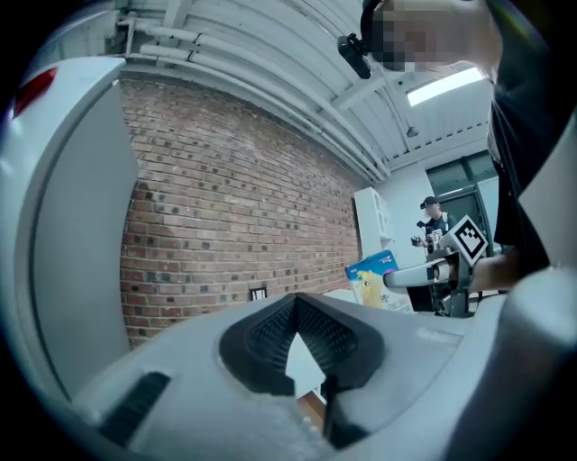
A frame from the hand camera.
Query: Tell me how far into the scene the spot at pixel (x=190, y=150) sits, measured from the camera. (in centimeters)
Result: 67.8 cm.
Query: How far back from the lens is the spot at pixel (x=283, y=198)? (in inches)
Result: 42.5 in.
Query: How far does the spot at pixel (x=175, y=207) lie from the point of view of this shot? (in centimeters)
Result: 59.8 cm.
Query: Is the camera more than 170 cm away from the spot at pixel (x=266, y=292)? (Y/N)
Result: N.
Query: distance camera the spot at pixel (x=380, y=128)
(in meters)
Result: 1.677 m.
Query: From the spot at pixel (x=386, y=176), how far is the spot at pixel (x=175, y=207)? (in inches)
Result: 128.4 in.
